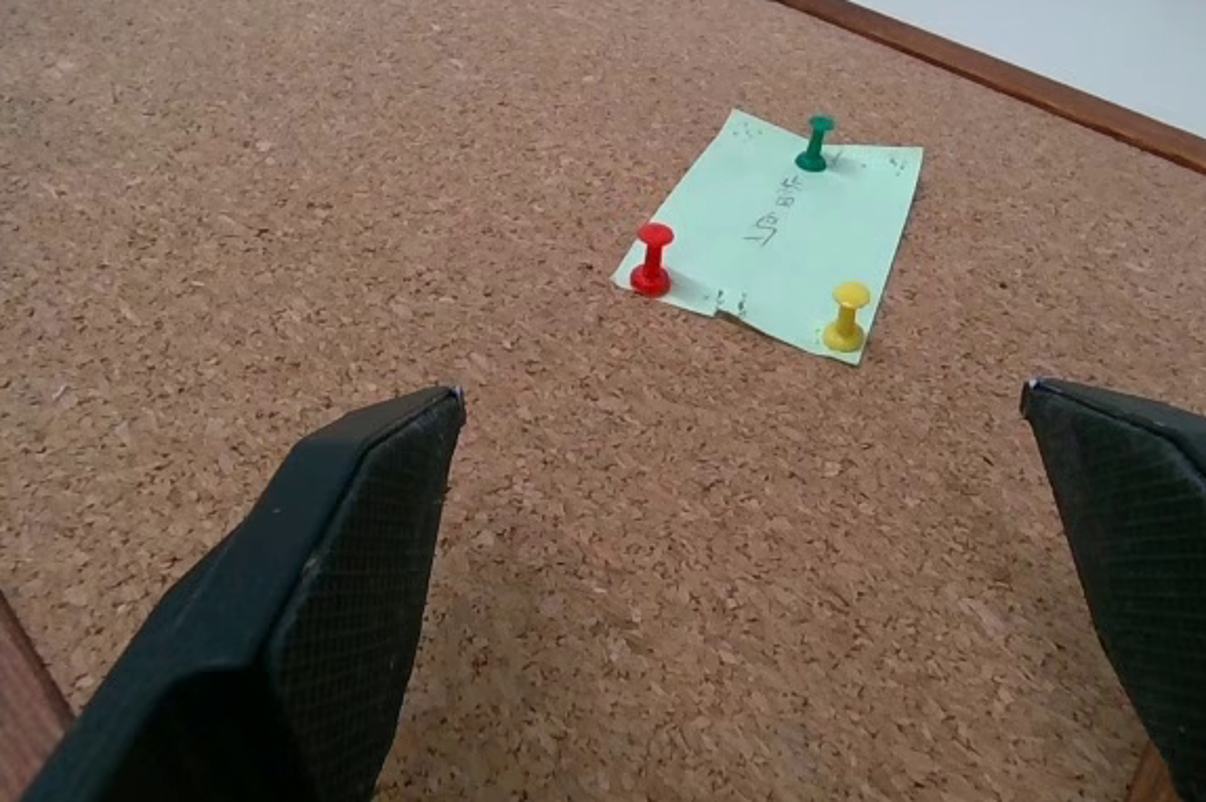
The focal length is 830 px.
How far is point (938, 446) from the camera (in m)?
0.140
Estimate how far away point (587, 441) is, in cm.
13.3
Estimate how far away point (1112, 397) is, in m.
0.091
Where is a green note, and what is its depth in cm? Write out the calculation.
Pixel: (782, 231)
Endpoints: (671, 191), (894, 259)
Size in pixels = sqrt((894 - 671)^2 + (259 - 191)^2) = 233 px
Actual size: about 5.1 cm
Distance from the camera = focal length * actual size / size in pixels = 830 * 5.1 / 233 = 18.2 cm
